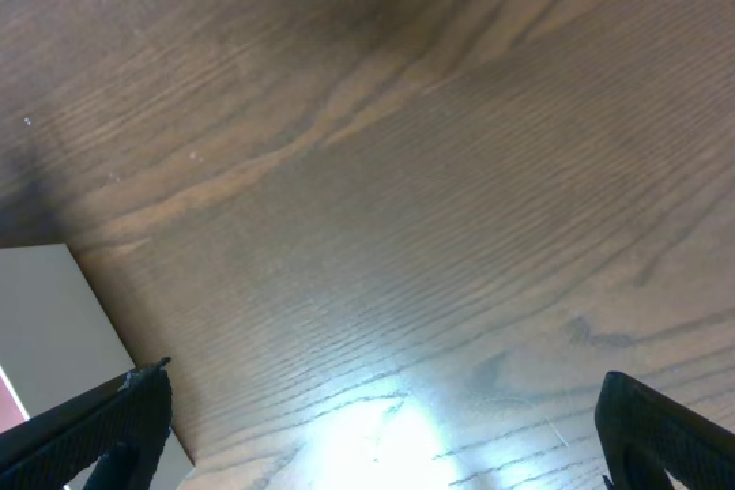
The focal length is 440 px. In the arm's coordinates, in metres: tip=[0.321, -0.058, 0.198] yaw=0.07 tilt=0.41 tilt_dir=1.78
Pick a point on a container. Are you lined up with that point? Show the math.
Container: at (15, 313)
Spot straight below the gripper: (399, 286)
Gap right in the picture ≈ -0.219 m
Gap up in the picture ≈ -0.010 m
Picture right, in the arm's axes = (cos(yaw), sin(yaw)) = (cos(0.07), sin(0.07)) = (0.998, 0.070)
Picture up, in the arm's axes = (-sin(yaw), cos(yaw)) = (-0.070, 0.998)
Move = gap right * picture right + gap up * picture up = -0.219 * (0.998, 0.070) + (-0.010) * (-0.070, 0.998) = (-0.218, -0.025) m
Target = tip + move = (0.321, -0.058) + (-0.218, -0.025) = (0.103, -0.083) m
Distance to move = sqrt((-0.218)^2 + (-0.025)^2) = 0.219 m
Lined up (within 0.02 m)? 0.219 >= 0.02, so no
